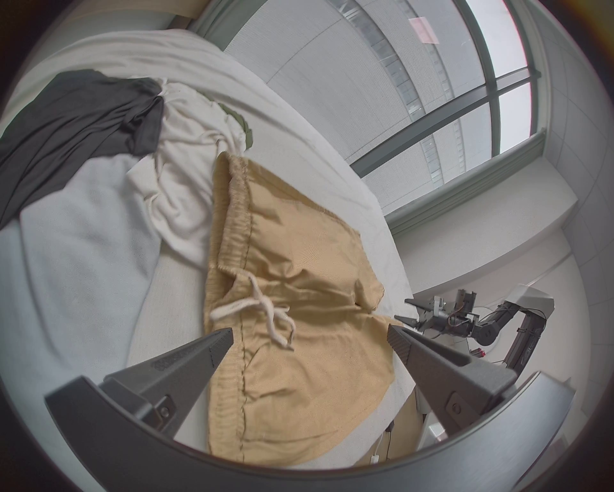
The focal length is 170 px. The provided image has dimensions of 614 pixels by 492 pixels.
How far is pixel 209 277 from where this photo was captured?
142 mm

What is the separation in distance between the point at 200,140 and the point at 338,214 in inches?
16.07

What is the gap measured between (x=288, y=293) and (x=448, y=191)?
2025 millimetres

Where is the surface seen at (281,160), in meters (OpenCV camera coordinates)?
(-0.060, -0.206, 0.371)

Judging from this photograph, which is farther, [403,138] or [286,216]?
[403,138]

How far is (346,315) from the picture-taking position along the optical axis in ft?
0.939

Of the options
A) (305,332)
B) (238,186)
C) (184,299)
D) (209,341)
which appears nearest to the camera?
(209,341)

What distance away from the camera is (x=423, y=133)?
977mm

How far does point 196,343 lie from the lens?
0.203 ft

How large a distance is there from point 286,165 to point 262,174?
0.567 feet

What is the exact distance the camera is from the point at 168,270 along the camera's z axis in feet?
0.418

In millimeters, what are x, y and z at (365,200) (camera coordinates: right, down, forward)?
(350, -271, 939)

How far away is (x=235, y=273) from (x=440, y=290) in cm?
249.7

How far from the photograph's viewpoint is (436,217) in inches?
66.81

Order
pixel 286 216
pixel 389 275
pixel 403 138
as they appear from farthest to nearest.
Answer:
pixel 403 138 → pixel 389 275 → pixel 286 216

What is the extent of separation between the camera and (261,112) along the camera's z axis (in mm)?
393

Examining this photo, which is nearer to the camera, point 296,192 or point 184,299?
point 184,299

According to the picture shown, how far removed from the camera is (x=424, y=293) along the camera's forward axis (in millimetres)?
1785

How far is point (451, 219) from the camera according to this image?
1.560m

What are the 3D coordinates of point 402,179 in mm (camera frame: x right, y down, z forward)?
(1017, -713, 1535)

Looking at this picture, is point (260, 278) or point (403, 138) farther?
point (403, 138)

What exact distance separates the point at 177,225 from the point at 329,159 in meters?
0.769

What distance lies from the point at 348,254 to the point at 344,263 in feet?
0.207
